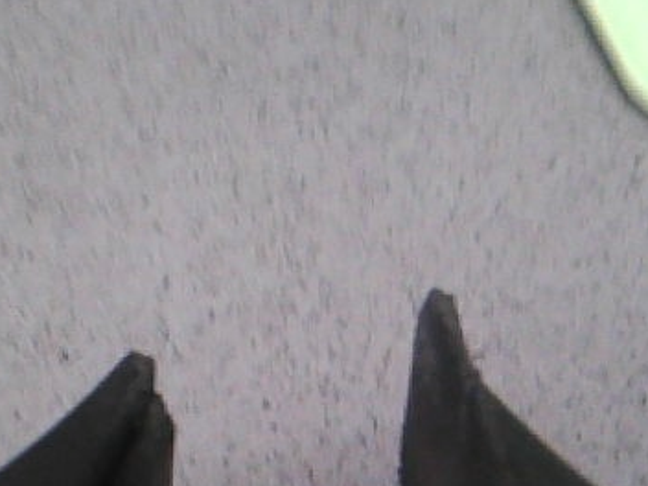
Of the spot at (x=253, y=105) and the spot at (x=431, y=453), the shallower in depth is the spot at (x=431, y=453).
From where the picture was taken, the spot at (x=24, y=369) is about 290 mm away.
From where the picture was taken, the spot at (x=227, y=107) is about 344 mm away.
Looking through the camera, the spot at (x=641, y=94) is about 345 mm away.
